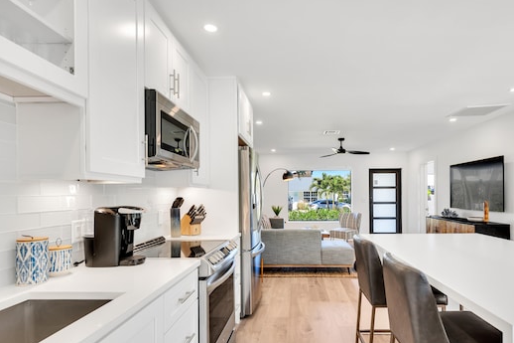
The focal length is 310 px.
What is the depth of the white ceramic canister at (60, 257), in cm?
140.7
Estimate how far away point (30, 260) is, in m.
1.273
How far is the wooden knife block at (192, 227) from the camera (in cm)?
277.9
